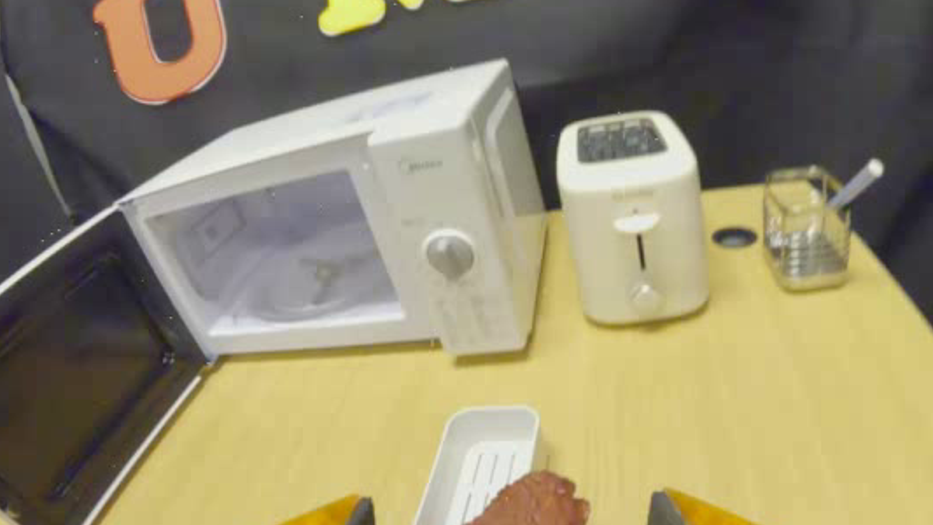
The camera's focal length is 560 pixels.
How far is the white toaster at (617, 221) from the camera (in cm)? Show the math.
Physical size ≈ 12.1 cm
Edge pixels: (567, 230), (702, 208)
Size in pixels = √((702 − 567)² + (230 − 208)²) = 137 px
Distance from the camera = focal length × physical size / size in pixels = 560 × 12.1 / 137 = 49.5 cm
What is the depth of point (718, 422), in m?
0.382
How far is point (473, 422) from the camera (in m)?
0.417
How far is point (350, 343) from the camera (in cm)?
57.1
